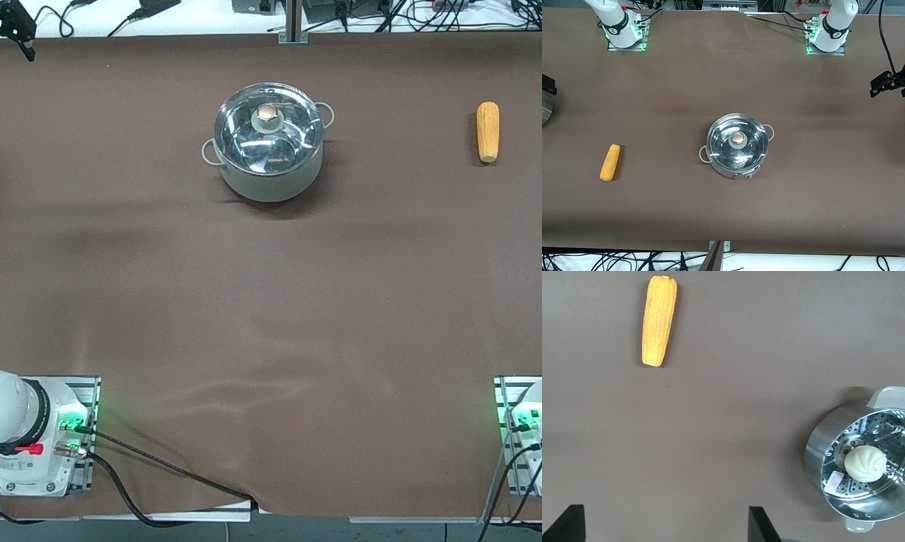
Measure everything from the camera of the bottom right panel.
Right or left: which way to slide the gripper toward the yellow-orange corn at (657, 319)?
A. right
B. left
B
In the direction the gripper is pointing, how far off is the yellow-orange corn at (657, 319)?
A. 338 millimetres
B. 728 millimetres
A
